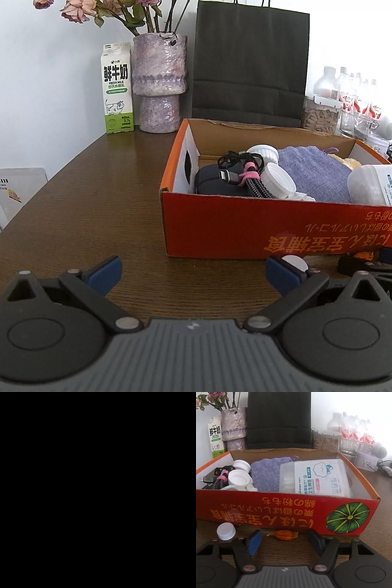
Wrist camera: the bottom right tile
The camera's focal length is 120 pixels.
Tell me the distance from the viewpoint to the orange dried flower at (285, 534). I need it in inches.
Its depth is about 6.1 in.
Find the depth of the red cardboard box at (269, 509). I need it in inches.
Somewhere near 5.6 in.
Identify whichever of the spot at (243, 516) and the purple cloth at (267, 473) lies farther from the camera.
The purple cloth at (267, 473) is further.
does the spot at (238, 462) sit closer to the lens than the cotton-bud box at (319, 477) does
No
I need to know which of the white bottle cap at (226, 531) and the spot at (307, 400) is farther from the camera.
Probably the spot at (307, 400).
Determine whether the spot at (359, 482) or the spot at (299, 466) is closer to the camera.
Looks like the spot at (299, 466).
